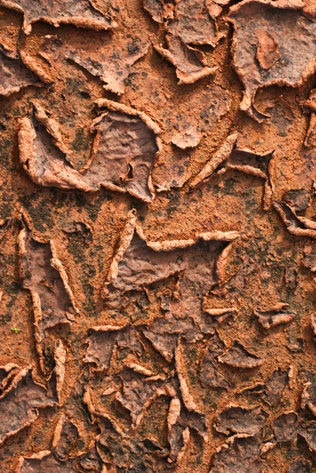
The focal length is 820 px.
Tell me if the curled mud flake at pixel (44, 285) is wider than 4.5 cm.
Answer: no
I need the length of the curled mud flake at pixel (44, 285). Use centimeters. Roughly is fine. Leave out the unit.
Answer: 8
